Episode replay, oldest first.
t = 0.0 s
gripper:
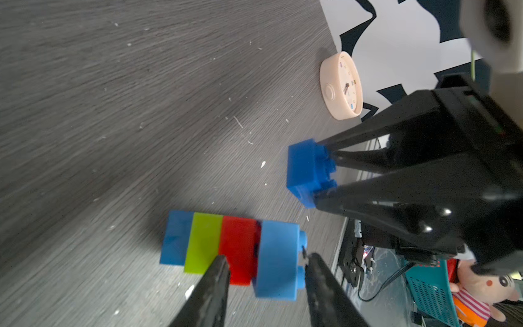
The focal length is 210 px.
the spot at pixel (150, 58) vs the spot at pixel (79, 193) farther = The spot at pixel (150, 58)
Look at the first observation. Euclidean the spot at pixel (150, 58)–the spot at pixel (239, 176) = 0.13 m
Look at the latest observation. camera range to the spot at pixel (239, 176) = 0.22 m
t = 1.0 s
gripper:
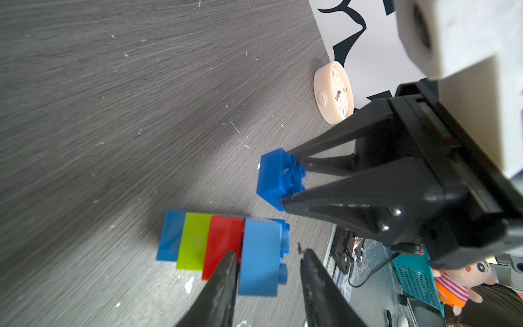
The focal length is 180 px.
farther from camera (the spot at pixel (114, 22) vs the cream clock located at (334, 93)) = The cream clock located at (334, 93)
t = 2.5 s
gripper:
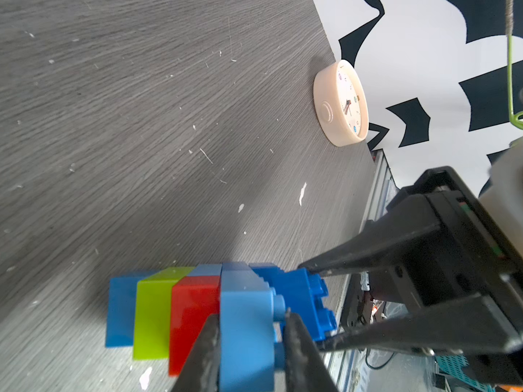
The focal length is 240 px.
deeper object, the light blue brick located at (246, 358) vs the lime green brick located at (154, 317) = The lime green brick
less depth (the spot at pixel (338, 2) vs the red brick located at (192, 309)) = The red brick located at (192, 309)
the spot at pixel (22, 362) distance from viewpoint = 0.11 m
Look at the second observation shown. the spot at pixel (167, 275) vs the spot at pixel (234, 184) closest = The spot at pixel (167, 275)
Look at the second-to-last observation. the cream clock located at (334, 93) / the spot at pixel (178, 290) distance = 0.37 m
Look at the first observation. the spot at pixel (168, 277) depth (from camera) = 0.16 m
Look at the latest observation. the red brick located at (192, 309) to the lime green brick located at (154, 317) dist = 0.03 m
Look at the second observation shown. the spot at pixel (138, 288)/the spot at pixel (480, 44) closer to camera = The spot at pixel (480, 44)
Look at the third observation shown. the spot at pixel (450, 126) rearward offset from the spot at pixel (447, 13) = 0.09 m
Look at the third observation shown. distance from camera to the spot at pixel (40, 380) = 0.12 m
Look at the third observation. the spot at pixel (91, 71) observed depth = 0.15 m
